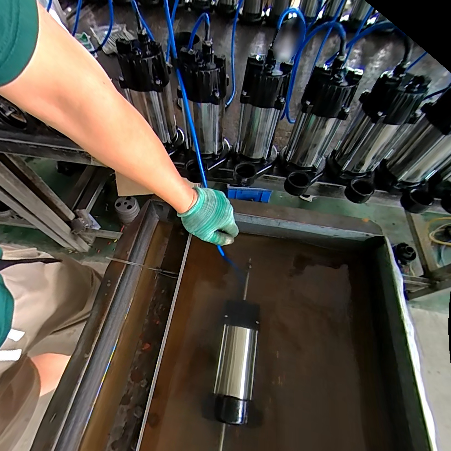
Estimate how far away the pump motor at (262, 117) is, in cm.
51.5
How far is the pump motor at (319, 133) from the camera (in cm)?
51.3
